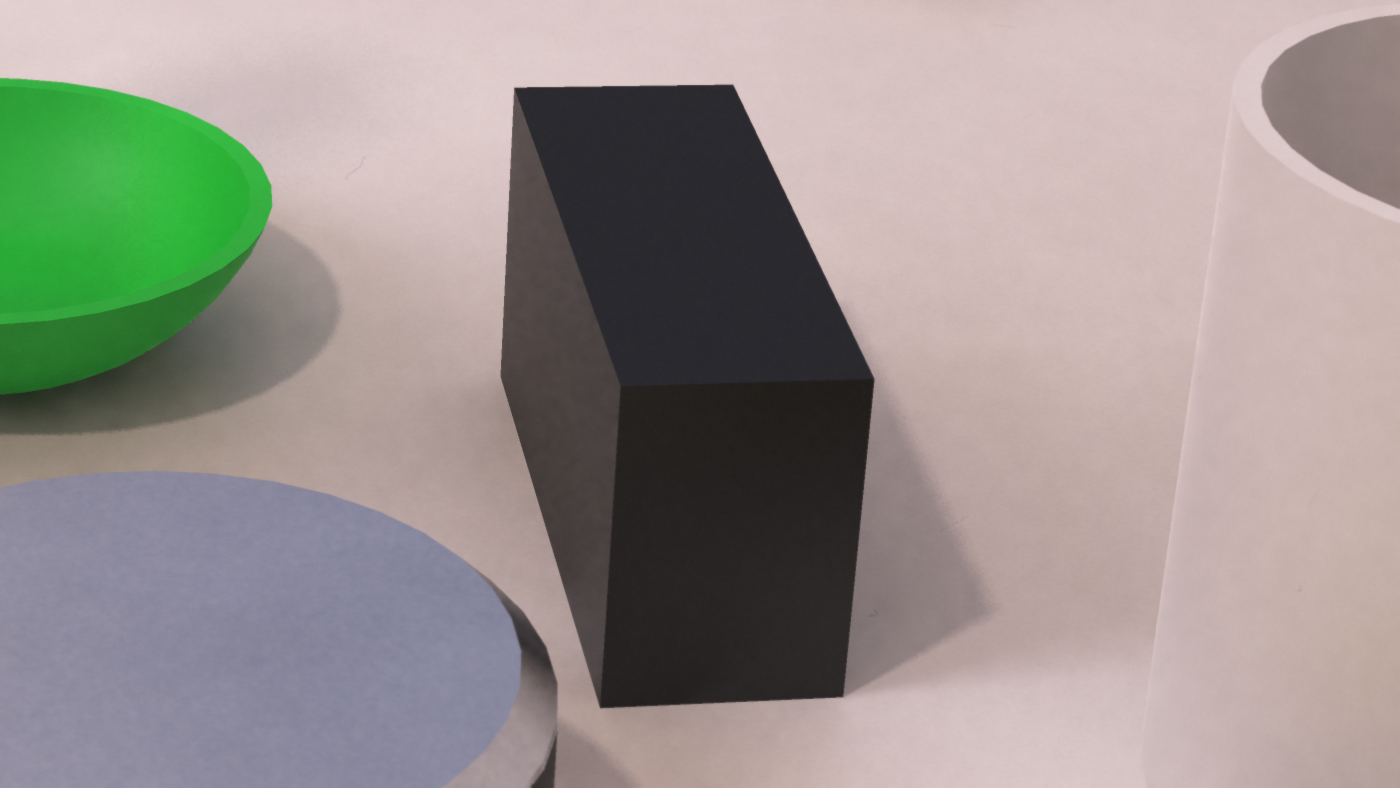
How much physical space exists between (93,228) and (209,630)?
0.160 meters

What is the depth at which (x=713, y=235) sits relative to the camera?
475 millimetres

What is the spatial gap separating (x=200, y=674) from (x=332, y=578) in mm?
24

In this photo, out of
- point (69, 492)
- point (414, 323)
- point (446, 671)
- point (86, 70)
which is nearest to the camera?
point (446, 671)

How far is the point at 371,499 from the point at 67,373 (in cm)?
4.4

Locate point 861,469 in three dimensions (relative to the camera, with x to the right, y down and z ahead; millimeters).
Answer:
(19, 9, 450)

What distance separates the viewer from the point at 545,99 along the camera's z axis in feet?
1.670

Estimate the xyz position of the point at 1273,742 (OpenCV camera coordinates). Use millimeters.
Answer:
(63, 38, 425)

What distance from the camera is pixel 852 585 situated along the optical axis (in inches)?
17.99

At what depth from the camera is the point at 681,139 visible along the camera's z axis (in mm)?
501

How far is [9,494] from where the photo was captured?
1.392 ft

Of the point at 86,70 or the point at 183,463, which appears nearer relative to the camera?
the point at 183,463

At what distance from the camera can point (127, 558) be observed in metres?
0.414

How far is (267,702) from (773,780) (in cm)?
7.9

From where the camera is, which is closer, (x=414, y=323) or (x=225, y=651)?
(x=225, y=651)

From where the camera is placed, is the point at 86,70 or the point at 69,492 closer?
the point at 69,492

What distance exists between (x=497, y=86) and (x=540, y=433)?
0.444 feet

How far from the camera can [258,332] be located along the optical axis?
0.539 metres

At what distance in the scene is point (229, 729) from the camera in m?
0.386

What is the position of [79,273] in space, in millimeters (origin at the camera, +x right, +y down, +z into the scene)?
(-87, -17, 543)

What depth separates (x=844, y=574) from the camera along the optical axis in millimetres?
456

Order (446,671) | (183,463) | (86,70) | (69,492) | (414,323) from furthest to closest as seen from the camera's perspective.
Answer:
(86,70), (414,323), (183,463), (69,492), (446,671)

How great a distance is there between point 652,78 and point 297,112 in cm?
6.0
